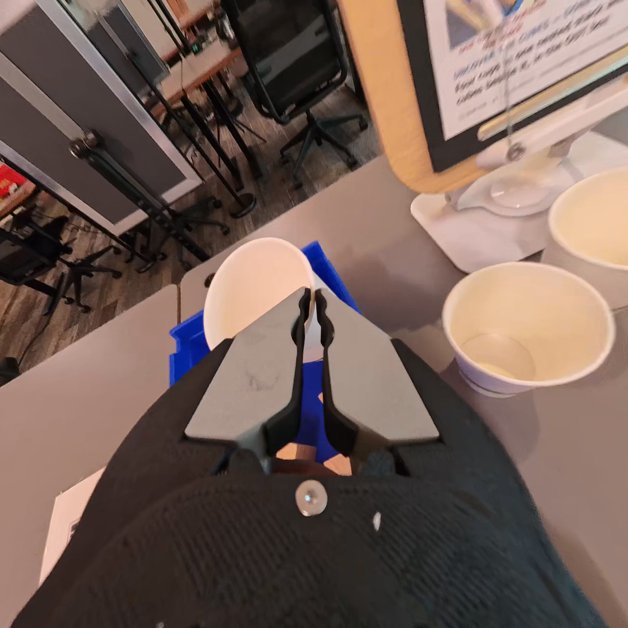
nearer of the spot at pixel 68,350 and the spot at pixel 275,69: the spot at pixel 68,350
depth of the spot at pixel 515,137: 7.3 in
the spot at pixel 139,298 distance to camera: 79.0 in
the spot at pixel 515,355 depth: 10.0 in
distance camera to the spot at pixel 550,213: 7.8 in
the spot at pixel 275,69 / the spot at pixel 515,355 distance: 69.9 in
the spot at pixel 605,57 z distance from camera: 6.8 in
